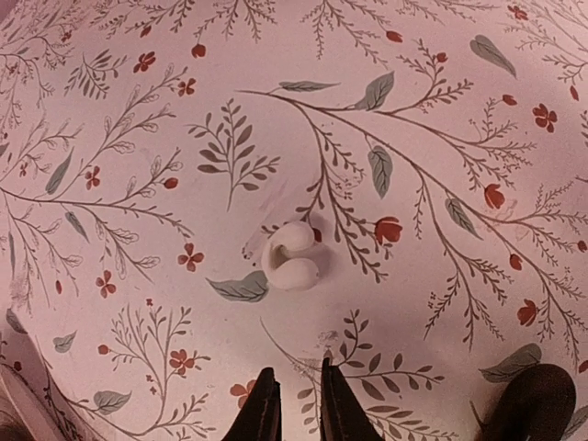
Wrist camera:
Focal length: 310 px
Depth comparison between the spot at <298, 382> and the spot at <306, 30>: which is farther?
The spot at <306, 30>
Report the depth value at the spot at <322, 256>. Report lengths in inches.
5.1 in
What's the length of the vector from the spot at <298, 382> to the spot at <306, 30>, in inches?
6.9 in
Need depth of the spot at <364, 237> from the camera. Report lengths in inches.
5.0 in
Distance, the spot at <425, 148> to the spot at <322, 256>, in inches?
2.6 in
